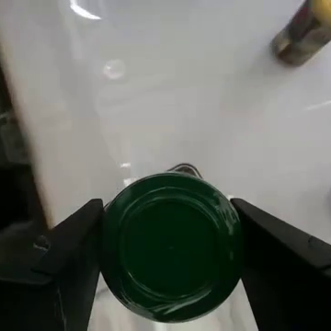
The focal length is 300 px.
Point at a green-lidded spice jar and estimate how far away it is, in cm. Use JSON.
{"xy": [171, 246], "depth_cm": 8.8}
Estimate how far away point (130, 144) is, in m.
0.369
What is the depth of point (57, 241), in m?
0.073
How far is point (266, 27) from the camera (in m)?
0.378
